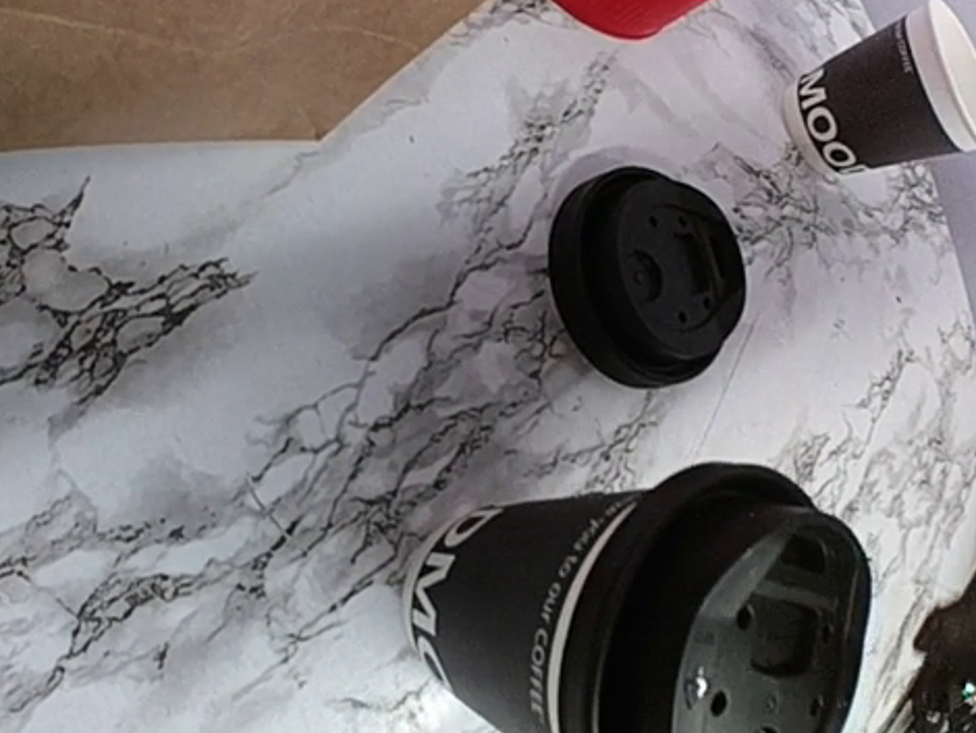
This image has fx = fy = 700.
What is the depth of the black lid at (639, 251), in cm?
27.6
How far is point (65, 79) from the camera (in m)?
0.128
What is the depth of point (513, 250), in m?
0.250
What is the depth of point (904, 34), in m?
0.272
